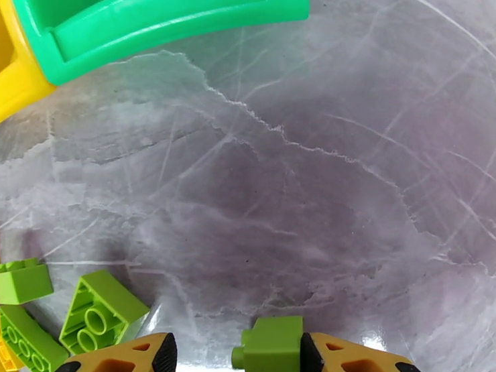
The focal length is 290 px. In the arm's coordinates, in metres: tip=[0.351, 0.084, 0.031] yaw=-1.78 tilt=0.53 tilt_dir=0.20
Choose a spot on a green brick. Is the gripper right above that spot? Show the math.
Green brick: at (271, 362)
Going straight down, the gripper lands at: (241, 346)
Offset right in the picture ≈ 0.012 m
Offset up in the picture ≈ -0.003 m
Picture right, in the arm's axes = (cos(yaw), sin(yaw)) = (cos(-1.78), sin(-1.78)) = (-0.208, -0.978)
Picture up, in the arm's axes = (-sin(yaw), cos(yaw)) = (0.978, -0.208)
Move = offset right × picture right + offset up × picture up = 0.012 × (-0.208, -0.978) + (-0.003) × (0.978, -0.208) = (-0.005, -0.011) m
New position = tip + move = (0.351, 0.084) + (-0.005, -0.011) = (0.346, 0.073) m
Length of the move = √((-0.005)² + (-0.011)²) = 0.012 m
Lined up (within 0.02 m)? 0.012 < 0.02, so yes
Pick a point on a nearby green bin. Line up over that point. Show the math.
Nearby green bin: at (161, 27)
Going straight down, the gripper lands at: (241, 346)
Offset right in the picture ≈ -0.028 m
Offset up in the picture ≈ 0.117 m
Picture right, in the arm's axes = (cos(yaw), sin(yaw)) = (cos(-1.78), sin(-1.78)) = (-0.208, -0.978)
Picture up, in the arm's axes = (-sin(yaw), cos(yaw)) = (0.978, -0.208)
Move = offset right × picture right + offset up × picture up = -0.028 × (-0.208, -0.978) + 0.117 × (0.978, -0.208) = (0.120, 0.003) m
New position = tip + move = (0.351, 0.084) + (0.120, 0.003) = (0.471, 0.087) m
Length of the move = √(0.120² + 0.003²) = 0.120 m
Lined up before the move (within 0.02 m)? 0.120 ≥ 0.02, so no
